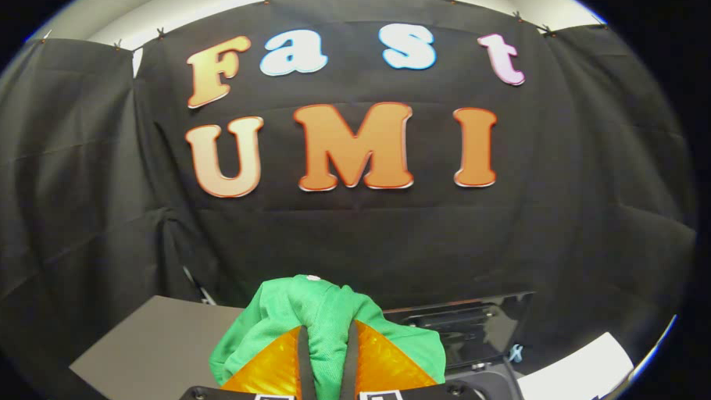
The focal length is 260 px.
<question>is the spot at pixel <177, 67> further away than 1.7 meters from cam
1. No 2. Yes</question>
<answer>1</answer>
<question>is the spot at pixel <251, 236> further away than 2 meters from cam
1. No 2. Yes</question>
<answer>1</answer>
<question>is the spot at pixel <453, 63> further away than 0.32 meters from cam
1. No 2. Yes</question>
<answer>2</answer>
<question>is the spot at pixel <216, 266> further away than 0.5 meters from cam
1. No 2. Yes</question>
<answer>2</answer>
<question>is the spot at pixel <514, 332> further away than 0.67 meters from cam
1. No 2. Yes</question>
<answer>1</answer>
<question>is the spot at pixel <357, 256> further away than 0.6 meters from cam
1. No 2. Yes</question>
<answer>2</answer>
